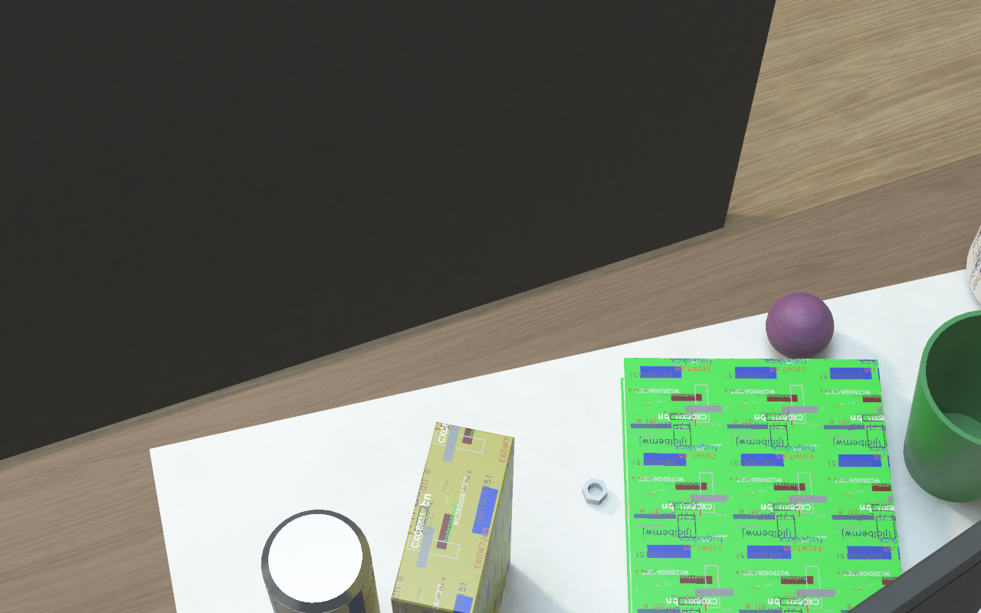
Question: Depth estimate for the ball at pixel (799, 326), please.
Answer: 1012mm

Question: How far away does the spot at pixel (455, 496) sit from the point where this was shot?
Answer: 819mm

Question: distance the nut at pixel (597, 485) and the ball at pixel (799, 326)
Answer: 149mm

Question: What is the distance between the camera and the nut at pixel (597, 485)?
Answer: 1001mm

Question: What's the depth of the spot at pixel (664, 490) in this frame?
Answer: 974mm

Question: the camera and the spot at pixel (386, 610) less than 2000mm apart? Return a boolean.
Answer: True

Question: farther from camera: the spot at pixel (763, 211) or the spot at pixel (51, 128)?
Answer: The spot at pixel (763, 211)

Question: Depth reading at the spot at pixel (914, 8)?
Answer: 2023mm

